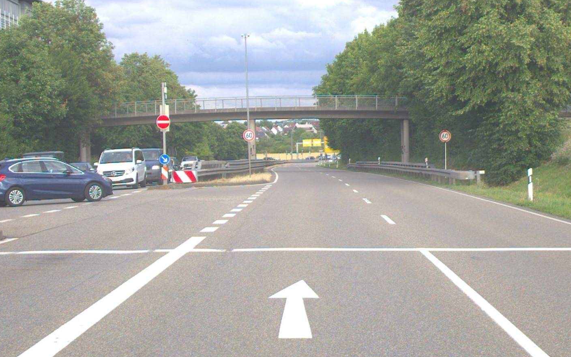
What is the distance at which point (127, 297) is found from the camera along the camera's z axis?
1421 centimetres

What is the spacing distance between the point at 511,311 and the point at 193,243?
9.93 meters

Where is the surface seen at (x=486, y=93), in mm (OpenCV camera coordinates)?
(9158, -3871, 63148)

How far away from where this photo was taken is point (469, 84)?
6337 centimetres

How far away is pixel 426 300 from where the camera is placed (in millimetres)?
13858

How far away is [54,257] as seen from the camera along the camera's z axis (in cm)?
1996

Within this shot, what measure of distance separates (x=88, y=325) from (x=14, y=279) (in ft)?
15.2

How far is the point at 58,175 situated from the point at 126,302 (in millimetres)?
32423

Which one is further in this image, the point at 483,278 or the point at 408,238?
the point at 408,238

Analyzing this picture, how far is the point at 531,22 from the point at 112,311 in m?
50.8

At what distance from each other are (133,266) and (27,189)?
27.9m

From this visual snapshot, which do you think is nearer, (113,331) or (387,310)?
(113,331)

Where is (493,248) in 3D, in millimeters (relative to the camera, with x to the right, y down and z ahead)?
(3174, 1051, 21105)

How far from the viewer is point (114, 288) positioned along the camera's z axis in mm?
15078

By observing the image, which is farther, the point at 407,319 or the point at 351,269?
the point at 351,269

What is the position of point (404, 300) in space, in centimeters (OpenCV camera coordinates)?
(119, 121, 1386)

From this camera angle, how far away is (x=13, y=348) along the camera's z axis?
10.6 metres

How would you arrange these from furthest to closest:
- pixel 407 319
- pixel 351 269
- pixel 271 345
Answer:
pixel 351 269
pixel 407 319
pixel 271 345

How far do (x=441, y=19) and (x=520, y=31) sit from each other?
13.0ft

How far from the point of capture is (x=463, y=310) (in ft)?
42.5

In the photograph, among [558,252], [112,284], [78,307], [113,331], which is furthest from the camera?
[558,252]

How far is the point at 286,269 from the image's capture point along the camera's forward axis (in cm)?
1742

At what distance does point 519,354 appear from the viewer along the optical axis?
10.3 meters
